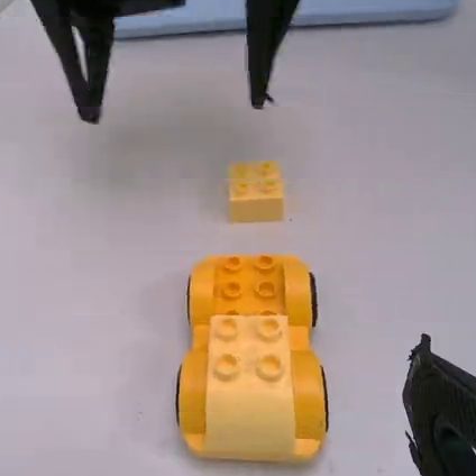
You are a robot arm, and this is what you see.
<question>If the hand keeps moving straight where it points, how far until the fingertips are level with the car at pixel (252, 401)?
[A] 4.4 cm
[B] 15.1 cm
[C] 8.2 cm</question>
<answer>A</answer>
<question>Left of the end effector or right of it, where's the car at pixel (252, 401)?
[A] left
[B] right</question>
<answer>B</answer>
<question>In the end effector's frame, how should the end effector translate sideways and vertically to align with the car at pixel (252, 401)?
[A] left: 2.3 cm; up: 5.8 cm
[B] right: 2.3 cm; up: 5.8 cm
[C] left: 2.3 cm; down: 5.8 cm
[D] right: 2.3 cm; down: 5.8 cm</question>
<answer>D</answer>
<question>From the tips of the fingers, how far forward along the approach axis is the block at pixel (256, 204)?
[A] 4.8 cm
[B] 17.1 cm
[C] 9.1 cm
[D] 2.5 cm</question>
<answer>B</answer>
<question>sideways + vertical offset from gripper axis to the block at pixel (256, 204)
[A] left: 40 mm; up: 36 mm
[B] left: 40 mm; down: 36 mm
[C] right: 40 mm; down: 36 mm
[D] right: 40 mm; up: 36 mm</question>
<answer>C</answer>
